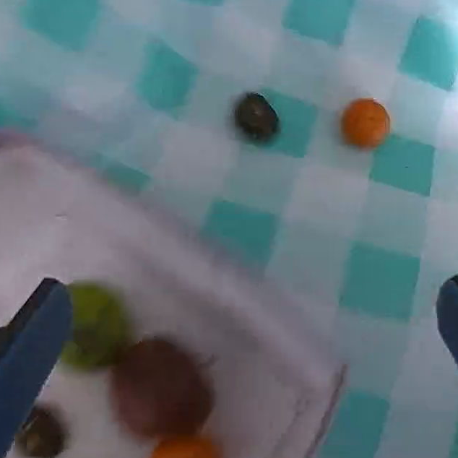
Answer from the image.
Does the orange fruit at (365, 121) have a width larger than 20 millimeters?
Yes

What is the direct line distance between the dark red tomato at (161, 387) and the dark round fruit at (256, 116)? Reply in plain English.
The actual distance between the dark red tomato and the dark round fruit at (256, 116) is close to 228 millimeters.

